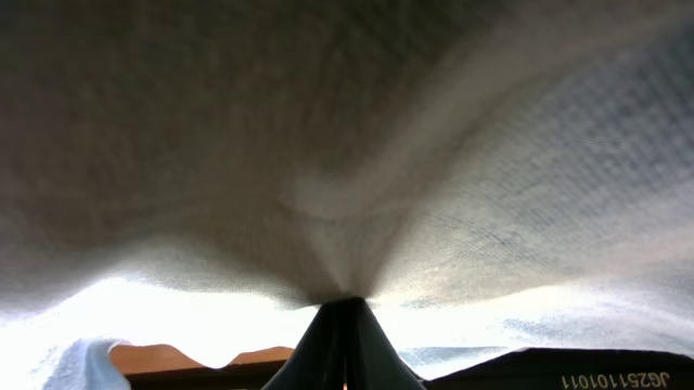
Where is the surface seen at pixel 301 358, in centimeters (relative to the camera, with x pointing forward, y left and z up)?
(6.3, 0.8, -3.0)

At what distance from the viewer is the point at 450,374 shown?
18.4 centimetres

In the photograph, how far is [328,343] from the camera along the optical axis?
0.230 feet

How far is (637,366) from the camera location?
16.7 cm

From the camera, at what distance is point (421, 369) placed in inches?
6.64

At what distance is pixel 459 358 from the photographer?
0.164m

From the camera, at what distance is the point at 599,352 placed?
166mm

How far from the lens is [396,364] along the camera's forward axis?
0.061 m

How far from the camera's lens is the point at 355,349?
0.228 ft

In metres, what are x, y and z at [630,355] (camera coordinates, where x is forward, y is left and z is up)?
(0.163, -0.134, -0.076)

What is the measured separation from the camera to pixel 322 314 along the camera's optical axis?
8.2 centimetres

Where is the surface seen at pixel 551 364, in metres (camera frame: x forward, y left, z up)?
(0.174, -0.103, -0.085)
